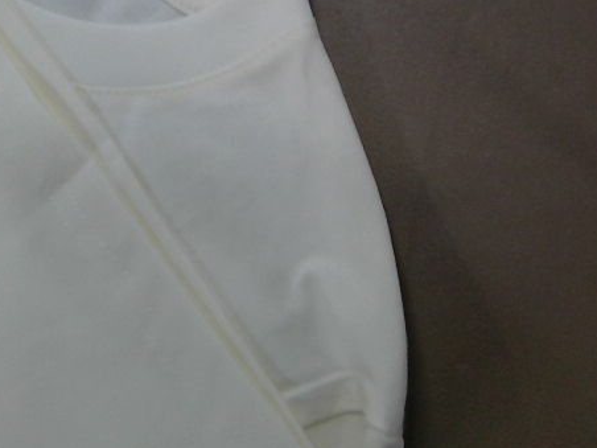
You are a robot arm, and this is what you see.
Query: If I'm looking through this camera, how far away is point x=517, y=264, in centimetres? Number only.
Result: 16.6
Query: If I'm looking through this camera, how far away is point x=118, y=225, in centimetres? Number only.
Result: 19.0
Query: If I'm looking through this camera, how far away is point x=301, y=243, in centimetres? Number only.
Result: 17.8
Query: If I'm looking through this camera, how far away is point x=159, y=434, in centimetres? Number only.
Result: 18.3
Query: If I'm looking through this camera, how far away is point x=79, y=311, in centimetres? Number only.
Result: 19.1
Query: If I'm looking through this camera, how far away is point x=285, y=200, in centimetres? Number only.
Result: 18.0
